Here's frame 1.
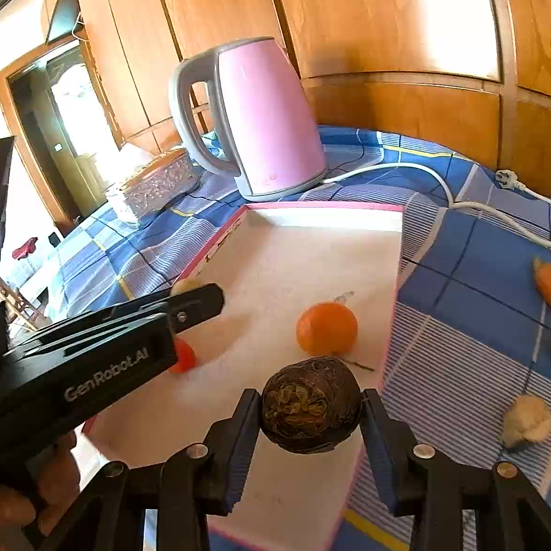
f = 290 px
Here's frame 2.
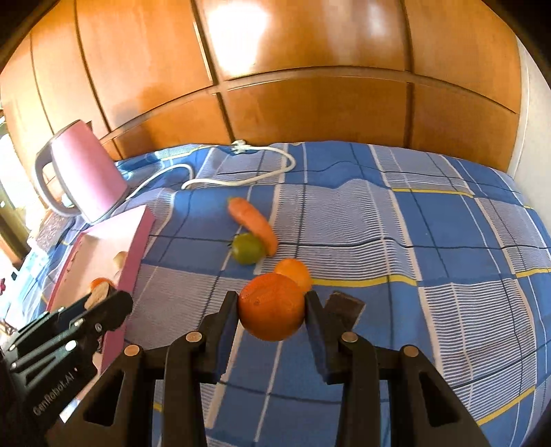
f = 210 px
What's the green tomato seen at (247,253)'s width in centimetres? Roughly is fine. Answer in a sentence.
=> I'd put it at 4 cm.
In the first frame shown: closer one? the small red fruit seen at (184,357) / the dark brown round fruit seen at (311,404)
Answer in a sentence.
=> The dark brown round fruit is nearer.
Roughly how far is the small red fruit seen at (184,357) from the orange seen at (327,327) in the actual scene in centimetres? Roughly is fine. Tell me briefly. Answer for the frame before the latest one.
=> Best guess: 11 cm.
